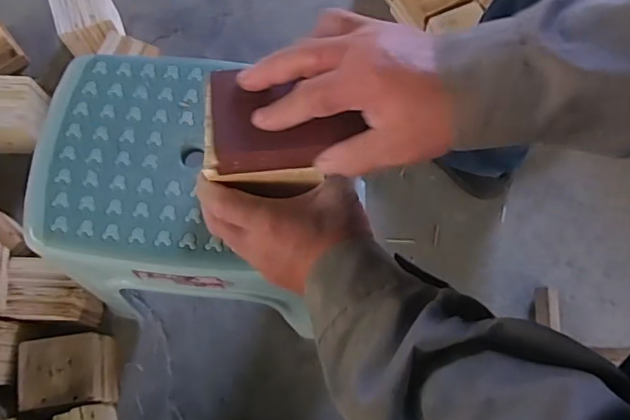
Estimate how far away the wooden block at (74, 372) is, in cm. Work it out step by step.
Opposite edges: (17, 372), (117, 372)
True size: about 13.4 cm
Apparent size = 117 - 17 = 100 px
Focal length: about 520 px
Distance = focal length * true size / apparent size = 520 * 13.4 / 100 = 69.7 cm
